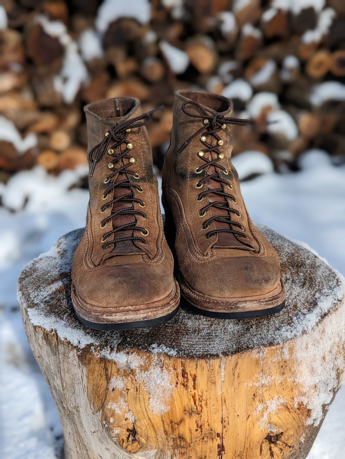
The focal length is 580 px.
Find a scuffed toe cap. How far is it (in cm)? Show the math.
Position in the image: (122, 285)
Edge pixels: (75, 287), (173, 283)
Size in the image = √((173 - 75)² + (287 - 283)²) = 98 px
Actual size ≈ 9.8 cm
Depth = focal length × actual size / size in the image = 580 × 9.8 / 98 = 58.0 cm
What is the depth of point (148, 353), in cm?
55.9
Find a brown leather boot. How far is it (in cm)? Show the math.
Position in the image: (122, 227)
Edge pixels: (117, 99), (126, 326)
Size in the image = √((126 - 117)² + (326 - 99)²) = 227 px
Actual size ≈ 24.9 cm
Depth = focal length × actual size / size in the image = 580 × 24.9 / 227 = 63.6 cm
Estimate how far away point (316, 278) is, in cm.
67.0
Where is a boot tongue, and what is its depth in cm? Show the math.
Position in the image: (123, 218)
Edge pixels: (118, 118), (124, 253)
Size in the image = √((124 - 118)² + (253 - 118)²) = 135 px
Actual size ≈ 15.0 cm
Depth = focal length × actual size / size in the image = 580 × 15.0 / 135 = 64.4 cm
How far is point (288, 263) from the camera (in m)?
0.704
